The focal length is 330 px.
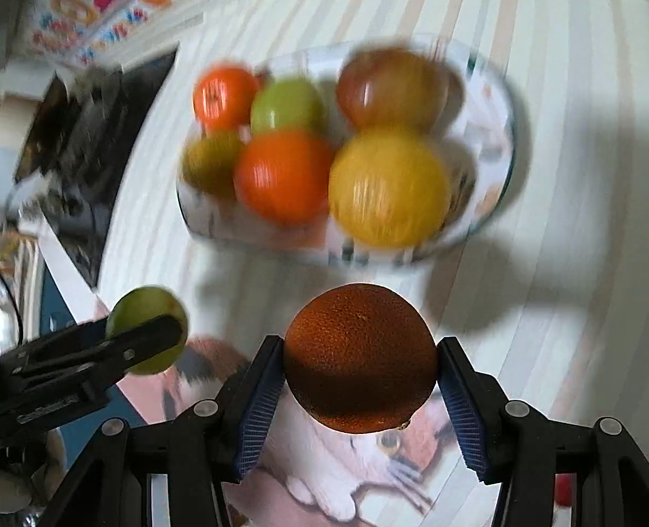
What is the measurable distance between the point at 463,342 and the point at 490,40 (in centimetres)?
20.8

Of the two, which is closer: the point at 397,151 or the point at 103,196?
the point at 397,151

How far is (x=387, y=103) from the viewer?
153 mm

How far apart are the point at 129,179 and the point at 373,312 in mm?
438

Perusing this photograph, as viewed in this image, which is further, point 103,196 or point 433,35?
point 103,196

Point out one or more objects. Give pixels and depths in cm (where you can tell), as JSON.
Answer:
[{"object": "black stove", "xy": [86, 133], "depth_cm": 51.6}, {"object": "leaf-patterned oval plate", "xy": [495, 144], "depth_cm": 15.4}, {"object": "colourful poster", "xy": [91, 15]}]

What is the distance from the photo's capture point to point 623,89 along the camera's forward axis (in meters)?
0.127

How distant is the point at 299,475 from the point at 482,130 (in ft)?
0.858

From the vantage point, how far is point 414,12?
0.693ft

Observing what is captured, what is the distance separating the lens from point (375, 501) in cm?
18.1

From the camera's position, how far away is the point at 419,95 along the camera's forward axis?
14.9cm

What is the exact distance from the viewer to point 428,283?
0.185 metres

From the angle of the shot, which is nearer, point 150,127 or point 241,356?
point 241,356

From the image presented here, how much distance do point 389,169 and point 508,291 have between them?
0.309 ft

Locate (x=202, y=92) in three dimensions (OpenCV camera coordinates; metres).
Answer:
(-0.101, -0.135, 0.231)

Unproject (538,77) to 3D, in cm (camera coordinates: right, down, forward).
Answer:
(13.5, -12.2, 15.9)

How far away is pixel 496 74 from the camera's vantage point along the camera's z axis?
175mm

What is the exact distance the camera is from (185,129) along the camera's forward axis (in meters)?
0.342
